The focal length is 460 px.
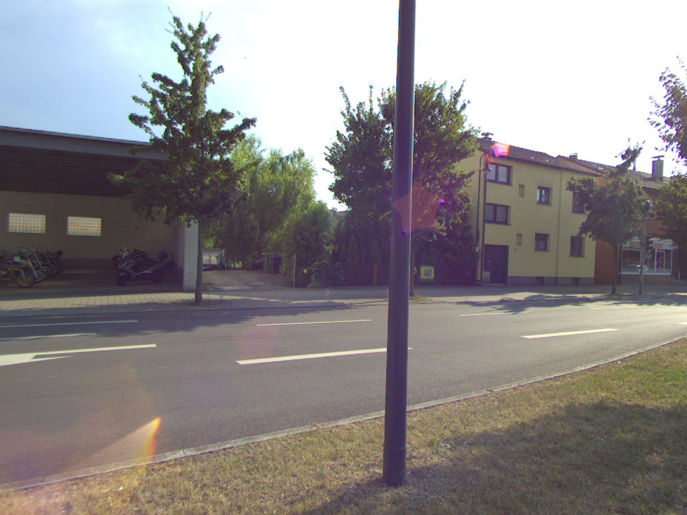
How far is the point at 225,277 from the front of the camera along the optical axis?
66.2 ft

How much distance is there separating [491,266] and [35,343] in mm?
22891

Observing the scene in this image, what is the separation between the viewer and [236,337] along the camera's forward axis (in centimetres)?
839

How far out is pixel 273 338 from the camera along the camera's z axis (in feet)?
27.6

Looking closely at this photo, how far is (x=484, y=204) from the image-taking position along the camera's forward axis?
2570 cm

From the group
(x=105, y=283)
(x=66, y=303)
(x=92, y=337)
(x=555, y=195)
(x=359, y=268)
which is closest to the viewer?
(x=92, y=337)

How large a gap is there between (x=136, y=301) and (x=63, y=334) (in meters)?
5.38

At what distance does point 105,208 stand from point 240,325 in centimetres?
2827

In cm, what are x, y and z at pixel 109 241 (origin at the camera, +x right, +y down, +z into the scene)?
(-1666, -112, 3356)

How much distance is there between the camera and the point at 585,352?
732cm

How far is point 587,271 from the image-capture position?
98.9ft

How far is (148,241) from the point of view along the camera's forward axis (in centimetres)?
3455

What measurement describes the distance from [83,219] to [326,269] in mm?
21487

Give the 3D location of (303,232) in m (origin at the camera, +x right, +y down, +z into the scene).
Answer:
(-2.02, -1.22, 23.58)

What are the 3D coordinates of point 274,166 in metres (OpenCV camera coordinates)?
(-4.42, -5.64, 30.07)

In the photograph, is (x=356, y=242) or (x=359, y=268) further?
(x=356, y=242)

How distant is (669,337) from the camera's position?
8.30 metres

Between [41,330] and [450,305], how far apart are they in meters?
10.8

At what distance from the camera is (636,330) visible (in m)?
9.79

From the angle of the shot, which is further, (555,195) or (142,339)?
(555,195)

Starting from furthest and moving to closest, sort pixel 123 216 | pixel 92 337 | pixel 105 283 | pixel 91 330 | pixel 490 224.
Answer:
pixel 123 216 → pixel 490 224 → pixel 105 283 → pixel 91 330 → pixel 92 337

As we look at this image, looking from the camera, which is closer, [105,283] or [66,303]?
[66,303]

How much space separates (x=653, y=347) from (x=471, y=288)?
14316mm
